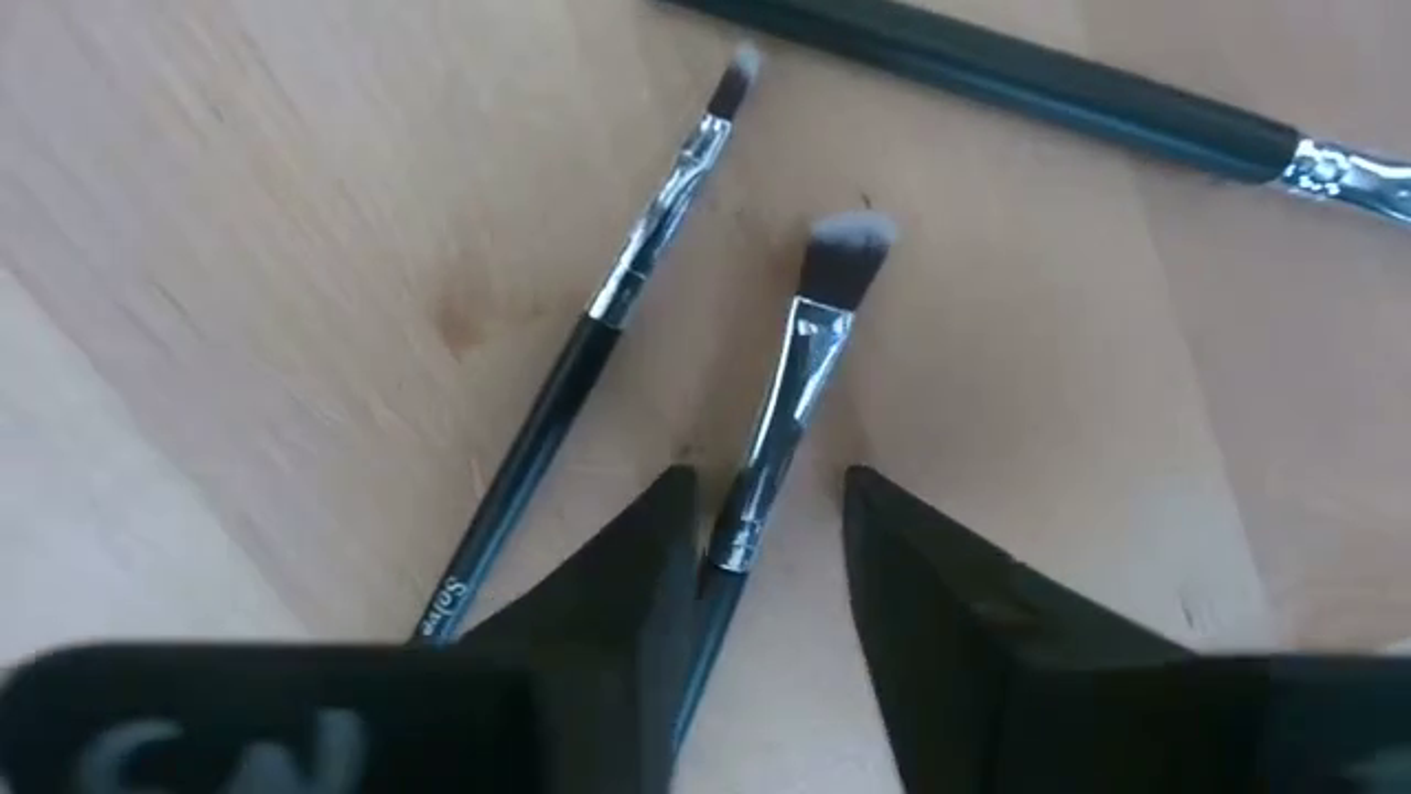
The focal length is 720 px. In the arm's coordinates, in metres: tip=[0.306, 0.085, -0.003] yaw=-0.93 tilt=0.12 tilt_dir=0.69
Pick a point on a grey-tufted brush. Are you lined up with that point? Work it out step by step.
Grey-tufted brush: pixel (799, 365)
Spot straight below the gripper: (770, 518)
Error right in the image ≈ 0.002 m
Error up in the image ≈ 0.025 m
Image right, in the arm's axes = (cos(yaw), sin(yaw)) = (cos(-0.93), sin(-0.93)) = (0.598, -0.802)
Image up, in the arm's axes = (-sin(yaw), cos(yaw)) = (0.802, 0.598)
Move = error right × image right + error up × image up = 0.002 × (0.598, -0.802) + 0.025 × (0.802, 0.598) = (0.021, 0.013) m
Target = tip + move = (0.306, 0.085) + (0.021, 0.013) = (0.327, 0.098) m
Length of the move = √(0.021² + 0.013²) = 0.025 m
Lined up (within 0.02 m)? 0.025 ≥ 0.02, so no
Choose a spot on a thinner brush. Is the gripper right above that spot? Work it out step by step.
Thinner brush: pixel (629, 265)
Spot straight below the gripper: (770, 518)
Error right in the image ≈ -0.020 m
Error up in the image ≈ 0.039 m
Image right, in the arm's axes = (cos(yaw), sin(yaw)) = (cos(-0.93), sin(-0.93)) = (0.598, -0.802)
Image up, in the arm's axes = (-sin(yaw), cos(yaw)) = (0.802, 0.598)
Move = error right × image right + error up × image up = -0.020 × (0.598, -0.802) + 0.039 × (0.802, 0.598) = (0.019, 0.039) m
Target = tip + move = (0.306, 0.085) + (0.019, 0.039) = (0.325, 0.124) m
Length of the move = √(0.019² + 0.039²) = 0.043 m
Lined up (within 0.02 m)? 0.043 ≥ 0.02, so no
